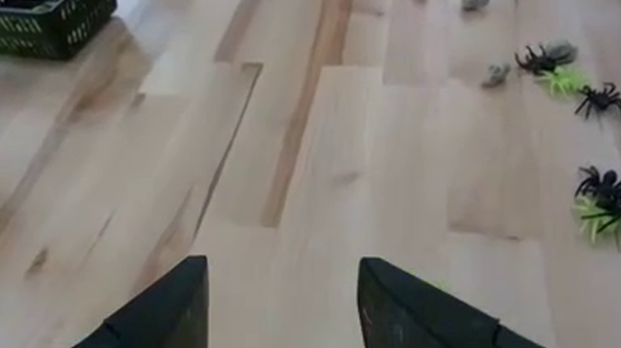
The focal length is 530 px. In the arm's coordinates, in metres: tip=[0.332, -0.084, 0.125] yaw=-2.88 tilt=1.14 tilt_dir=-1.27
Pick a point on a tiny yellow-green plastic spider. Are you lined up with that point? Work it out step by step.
Tiny yellow-green plastic spider: pixel (564, 79)
Where the gripper would land if it went straight down: below the picture
Error right in the picture ≈ 0.189 m
Error up in the picture ≈ 0.224 m
Picture right, in the arm's axes = (cos(yaw), sin(yaw)) = (cos(-2.88), sin(-2.88)) = (-0.966, -0.259)
Picture up, in the arm's axes = (-sin(yaw), cos(yaw)) = (0.259, -0.966)
Move = error right * picture right + error up * picture up = 0.189 * (-0.966, -0.259) + 0.224 * (0.259, -0.966) = (-0.125, -0.265) m
Target = tip + move = (0.332, -0.084) + (-0.125, -0.265) = (0.207, -0.349) m
Distance to move = sqrt((-0.125)^2 + (-0.265)^2) = 0.293 m
Lined up (within 0.02 m)? 0.293 >= 0.02, so no
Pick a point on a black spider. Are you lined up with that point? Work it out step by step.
Black spider: pixel (600, 100)
Where the gripper would land if it went straight down: below the picture
Error right in the picture ≈ 0.200 m
Error up in the picture ≈ 0.199 m
Picture right, in the arm's axes = (cos(yaw), sin(yaw)) = (cos(-2.88), sin(-2.88)) = (-0.966, -0.259)
Picture up, in the arm's axes = (-sin(yaw), cos(yaw)) = (0.259, -0.966)
Move = error right * picture right + error up * picture up = 0.200 * (-0.966, -0.259) + 0.199 * (0.259, -0.966) = (-0.142, -0.244) m
Target = tip + move = (0.332, -0.084) + (-0.142, -0.244) = (0.190, -0.328) m
Distance to move = sqrt((-0.142)^2 + (-0.244)^2) = 0.282 m
Lined up (within 0.02 m)? 0.282 >= 0.02, so no
